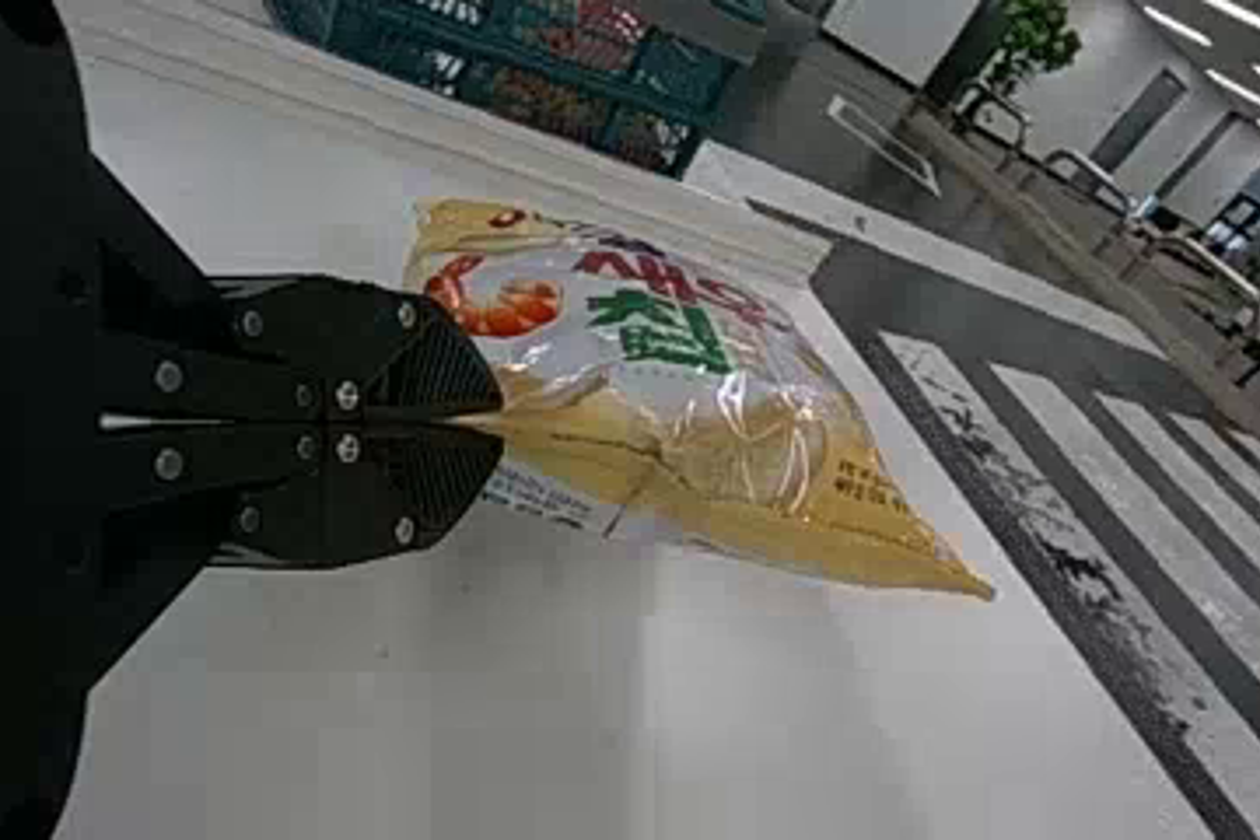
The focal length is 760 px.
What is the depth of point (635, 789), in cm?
24.9
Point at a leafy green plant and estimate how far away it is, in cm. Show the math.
Position in the image: (1041, 43)
Opposite edges: (1003, 40), (1074, 60)
Apparent size = sqrt((1074 - 1003)**2 + (60 - 40)**2) = 74 px
Physical size ~ 74.8 cm
Depth = focal length * physical size / apparent size = 760 * 74.8 / 74 = 768.2 cm
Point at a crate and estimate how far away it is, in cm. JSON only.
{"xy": [561, 64], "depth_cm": 52.4}
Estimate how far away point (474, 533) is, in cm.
29.0
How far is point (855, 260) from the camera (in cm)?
345.2
